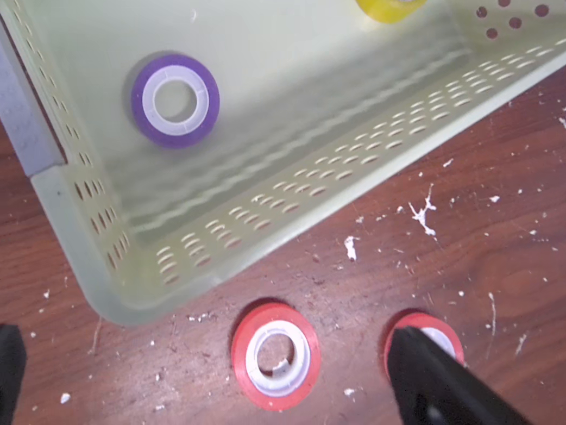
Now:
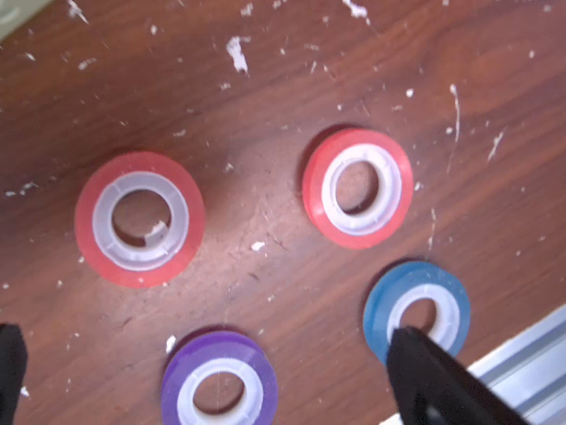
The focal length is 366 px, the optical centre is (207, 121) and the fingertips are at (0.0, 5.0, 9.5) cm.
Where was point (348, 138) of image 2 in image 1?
[419, 320]
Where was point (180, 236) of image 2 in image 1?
[300, 374]
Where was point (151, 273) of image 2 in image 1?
[278, 400]
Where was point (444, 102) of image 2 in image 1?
[485, 304]
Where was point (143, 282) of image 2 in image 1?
[272, 406]
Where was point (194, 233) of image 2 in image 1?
[311, 375]
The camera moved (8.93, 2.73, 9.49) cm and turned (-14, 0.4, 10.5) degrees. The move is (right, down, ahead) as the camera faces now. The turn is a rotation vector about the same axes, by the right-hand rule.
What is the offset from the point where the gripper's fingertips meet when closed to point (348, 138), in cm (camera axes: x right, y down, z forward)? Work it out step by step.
Same point in image 1: (419, 320)
Lens distortion: small
With the camera's turn undone = (419, 320) rotated by (14, -0.4, -10.5) degrees = (421, 179)
Disparity in x = 421 - 348 = 73 px
Pixels from centre = 421 - 207 = 214 px
Depth = (focal length * move right - pixels from centre * move ahead) / disparity = (366 * 8.93 - 214 * 9.49) / 73 = (3268.38 - 2030.86) / 73 = 1237.52 / 73 = 17.0 cm
Right of the camera = (x - centre x) * depth / focal length = (348 - 207) * 17.0 / 366 = 6.5 cm
Down from the camera = (y - centre y) * depth / focal length = (138 - 121) * 17.0 / 366 = 0.8 cm
From the fingertips = (right, down, depth) - fingertips = (6.5, 0.8, 17.0) - (0.0, 5.0, 9.5) = (6.5, -4.2, 7.5) cm
Is that point where the fingertips would close? no
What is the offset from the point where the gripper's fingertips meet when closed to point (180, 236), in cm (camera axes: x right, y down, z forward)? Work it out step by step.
Same point in image 1: (300, 374)
Lens distortion: small
With the camera's turn undone = (300, 374) rotated by (14, -0.4, -10.5) degrees = (318, 242)
Disparity in x = 318 - 180 = 138 px
Pixels from centre = 318 - 207 = 111 px
Depth = (focal length * move right - pixels from centre * move ahead) / disparity = (366 * 8.93 - 111 * 9.49) / 138 = (3268.38 - 1053.39) / 138 = 2214.99 / 138 = 16.1 cm
Right of the camera ~ -1.2 cm
Down from the camera ~ 4.7 cm
From the fingertips = (right, down, depth) - fingertips = (-1.2, 4.7, 16.1) - (0.0, 5.0, 9.5) = (-1.2, -0.3, 6.6) cm
Is that point where the fingertips would close? no
